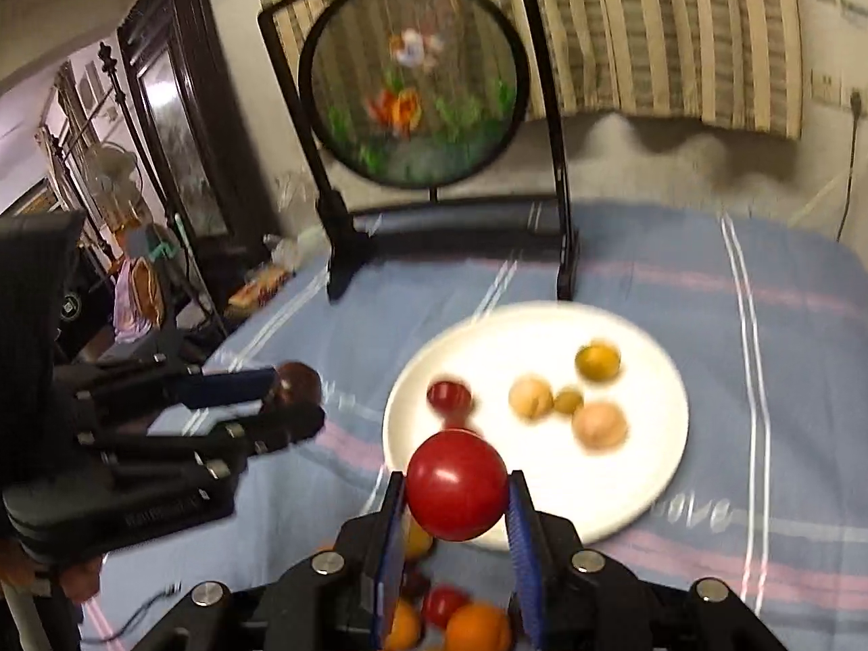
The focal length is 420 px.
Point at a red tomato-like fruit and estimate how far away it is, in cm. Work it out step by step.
Position in the image: (455, 478)
Opposite edges: (456, 429), (456, 541)
Size in the image = 541 − 429 = 112 px
Actual size ≈ 3.2 cm
Depth = focal length × actual size ÷ size in the image = 420 × 3.2 ÷ 112 = 12.0 cm
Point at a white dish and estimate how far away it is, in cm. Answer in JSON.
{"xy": [601, 491], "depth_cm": 29.2}
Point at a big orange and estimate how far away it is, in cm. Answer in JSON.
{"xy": [478, 631], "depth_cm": 21.5}
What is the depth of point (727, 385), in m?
0.320
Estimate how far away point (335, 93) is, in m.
0.424
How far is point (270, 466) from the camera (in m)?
0.384
